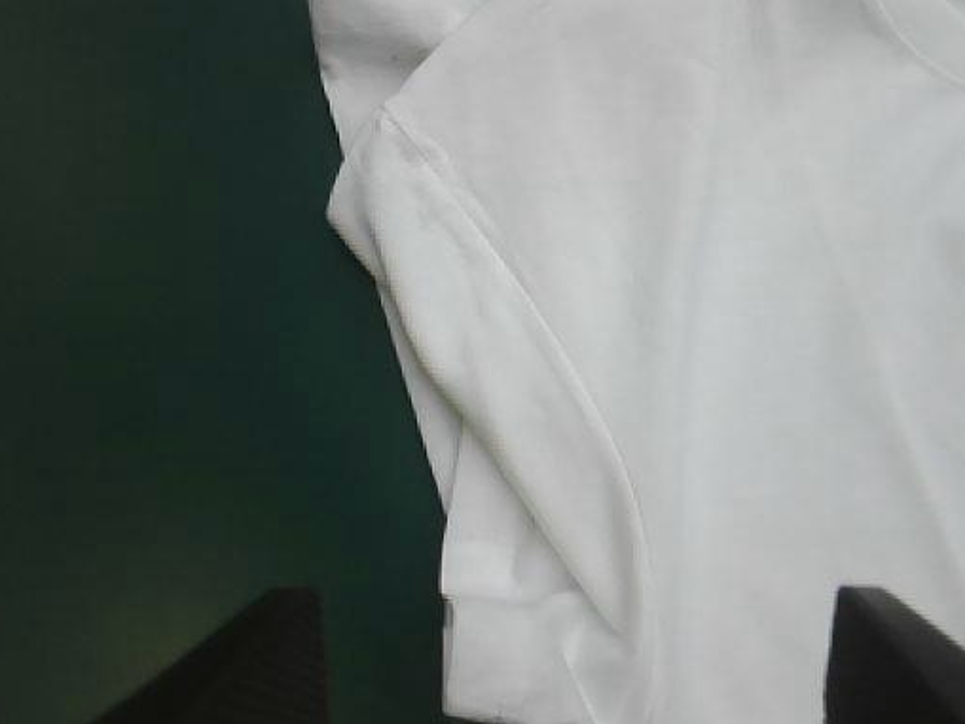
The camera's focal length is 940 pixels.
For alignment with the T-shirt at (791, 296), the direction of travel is right.
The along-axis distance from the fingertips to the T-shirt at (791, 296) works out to 21.6 cm.
